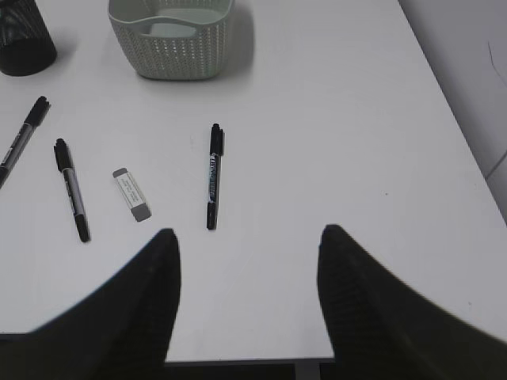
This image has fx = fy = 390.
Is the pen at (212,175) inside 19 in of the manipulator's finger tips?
yes
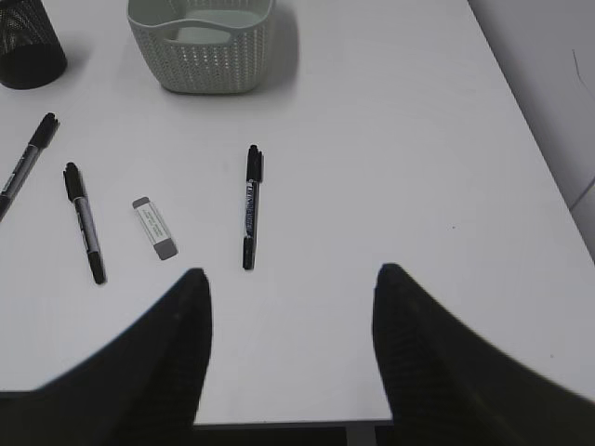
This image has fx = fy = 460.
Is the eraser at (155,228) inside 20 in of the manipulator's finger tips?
yes
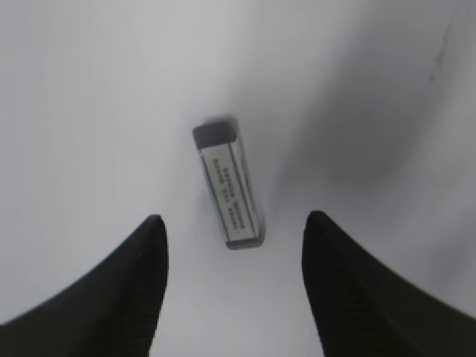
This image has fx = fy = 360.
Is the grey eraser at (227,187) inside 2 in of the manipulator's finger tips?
yes
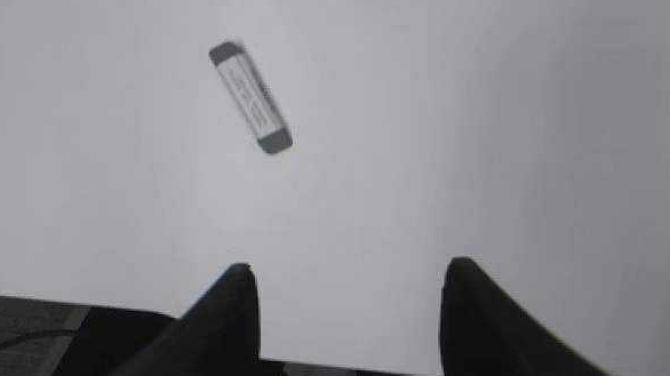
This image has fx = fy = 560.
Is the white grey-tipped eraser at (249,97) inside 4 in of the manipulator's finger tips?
no
